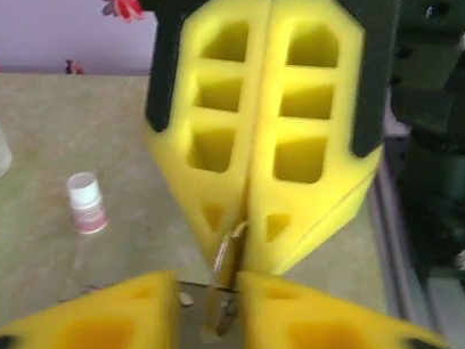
(1) open gripper how much for the small white vial? No need to be exact.
Solution: 0.03 m
(2) How long is the small white vial from one end to the other? No need to be exact.
Solution: 0.06 m
(3) How much distance separates the camera from the small white vial? No need to be exact.
Solution: 0.39 m
